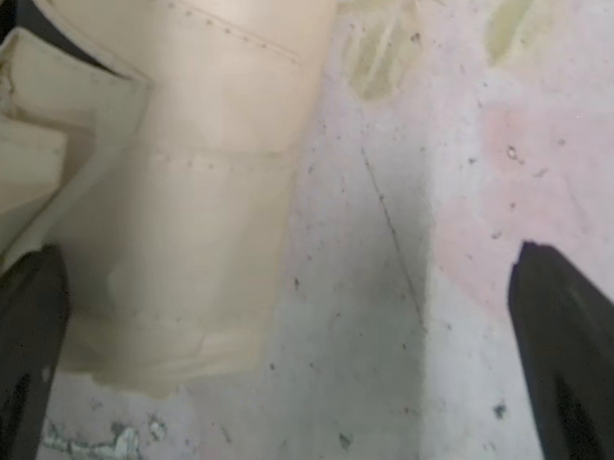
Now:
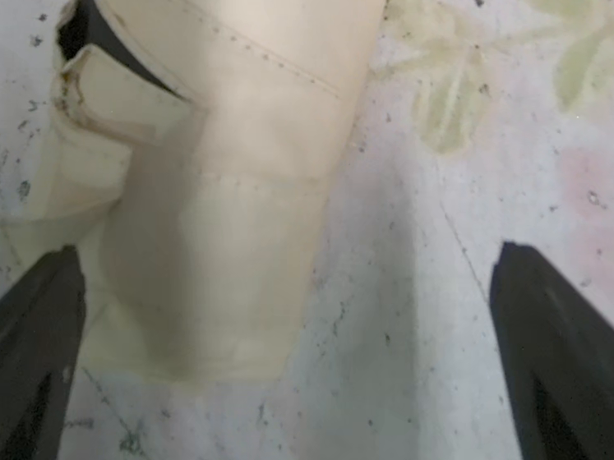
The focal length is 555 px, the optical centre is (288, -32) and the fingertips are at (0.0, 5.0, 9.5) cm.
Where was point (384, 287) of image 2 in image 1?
[297, 232]
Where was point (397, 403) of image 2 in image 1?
[300, 348]
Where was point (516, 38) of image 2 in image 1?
out of view
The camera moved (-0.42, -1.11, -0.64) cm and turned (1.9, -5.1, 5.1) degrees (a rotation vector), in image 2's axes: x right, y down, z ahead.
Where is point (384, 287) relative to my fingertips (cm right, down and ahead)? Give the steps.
In image 1: (297, 232)
Lens distortion: small
Without the rotation = (297, 232) rotated by (-1.9, 5.1, -5.1) degrees = (372, 253)
Disparity in y = 253 − 287 = -34 px
Pixels from centre = 253 − (-32) = 285 px
Depth = (focal length × move down − pixels from centre × move ahead) / disparity = (555 × (-1.11) − 285 × (-0.64)) / (-34) = (-616.05 − (-182.4)) / (-34) = -433.65 / (-34) = 12.8 cm
Right of the camera ≈ 2.2 cm
Down from the camera ≈ 6.9 cm
From the fingertips = (right, down, depth) − fingertips = (2.2, 6.9, 12.8) − (0.0, 5.0, 9.5) = (2.2, 1.9, 3.3) cm
Would closing now pinch that exact spot? no
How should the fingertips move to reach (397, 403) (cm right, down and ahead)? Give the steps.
In image 1: (300, 348)
Lens distortion: small
Without the rotation = (300, 348) rotated by (-1.9, 5.1, -5.1) degrees = (386, 374)
Disparity in y = 374 − 403 = -29 px
Pixels from centre = 374 − (-32) = 406 px
Depth = (focal length × move down − pixels from centre × move ahead) / disparity = (555 × (-1.11) − 406 × (-0.64)) / (-29) = (-616.05 − (-259.84)) / (-29) = -356.21 / (-29) = 12.3 cm
Right of the camera ≈ 2.4 cm
Down from the camera ≈ 9.1 cm
From the fingertips = (right, down, depth) − fingertips = (2.4, 9.1, 12.3) − (0.0, 5.0, 9.5) = (2.4, 4.1, 2.8) cm
Would closing now pinch that exact spot? no
